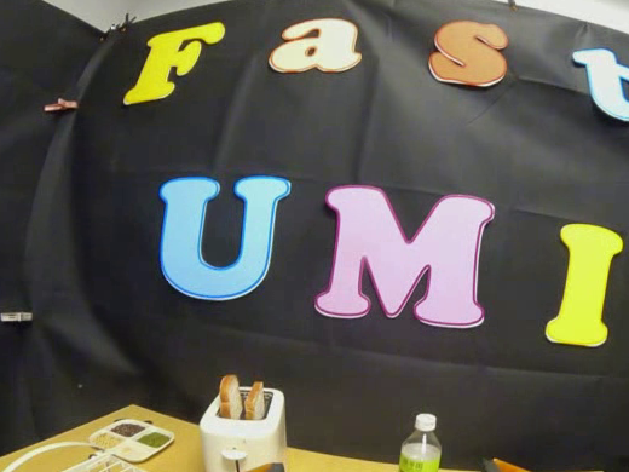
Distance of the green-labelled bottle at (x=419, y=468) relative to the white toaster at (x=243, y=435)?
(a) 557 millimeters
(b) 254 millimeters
b
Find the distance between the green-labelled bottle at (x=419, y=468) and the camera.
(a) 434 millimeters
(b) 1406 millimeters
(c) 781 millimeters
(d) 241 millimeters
a
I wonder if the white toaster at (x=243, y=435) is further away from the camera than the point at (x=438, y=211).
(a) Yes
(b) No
b
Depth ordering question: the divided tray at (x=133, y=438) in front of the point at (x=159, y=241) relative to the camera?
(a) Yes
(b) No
a
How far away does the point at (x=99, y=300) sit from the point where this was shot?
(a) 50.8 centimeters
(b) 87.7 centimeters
b
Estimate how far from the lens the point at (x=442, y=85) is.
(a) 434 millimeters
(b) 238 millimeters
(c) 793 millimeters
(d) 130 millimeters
c
